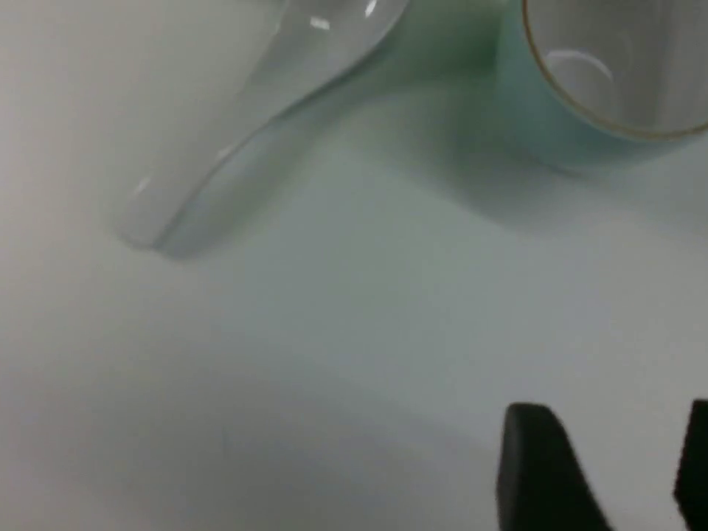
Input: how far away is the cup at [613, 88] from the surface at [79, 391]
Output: 9.0 in
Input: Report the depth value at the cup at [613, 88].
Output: 10.1 in
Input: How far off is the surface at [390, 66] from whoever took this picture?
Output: 10.1 in
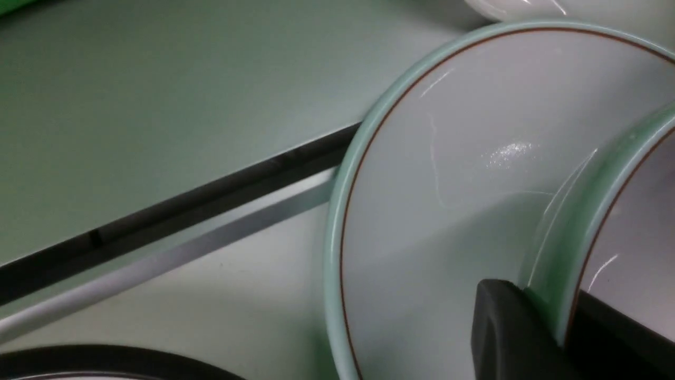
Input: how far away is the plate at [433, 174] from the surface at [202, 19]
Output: 3.8 in
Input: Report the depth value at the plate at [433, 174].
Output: 6.4 in
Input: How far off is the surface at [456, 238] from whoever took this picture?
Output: 6.4 in
